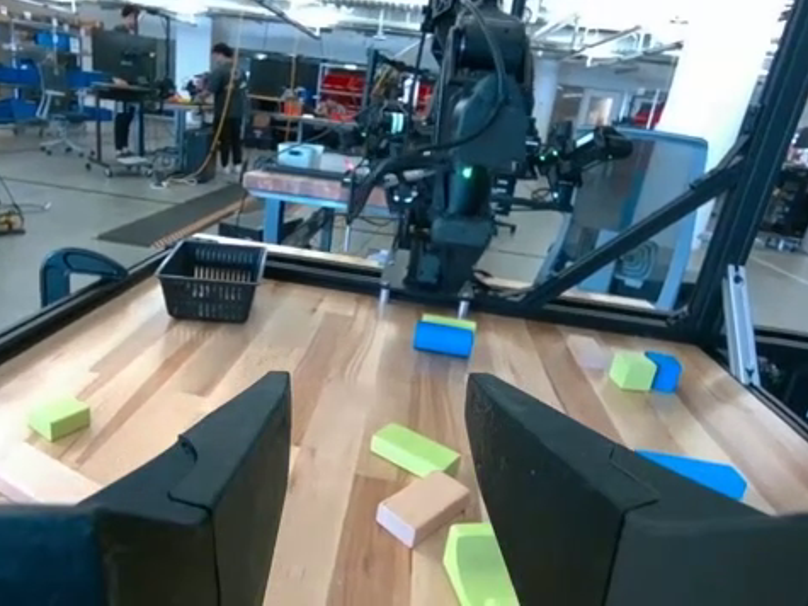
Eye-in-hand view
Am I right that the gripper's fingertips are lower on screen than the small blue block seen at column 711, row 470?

No

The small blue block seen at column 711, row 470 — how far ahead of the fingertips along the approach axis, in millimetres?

257 mm

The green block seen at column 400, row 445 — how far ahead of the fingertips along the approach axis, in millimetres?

261 mm

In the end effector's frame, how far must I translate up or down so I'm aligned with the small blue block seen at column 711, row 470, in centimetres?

Down: 20.8 cm

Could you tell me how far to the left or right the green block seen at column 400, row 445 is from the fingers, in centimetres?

Right: 3.5 cm

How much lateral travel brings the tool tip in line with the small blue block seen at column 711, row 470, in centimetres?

Right: 27.6 cm

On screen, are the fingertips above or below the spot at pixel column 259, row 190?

Below

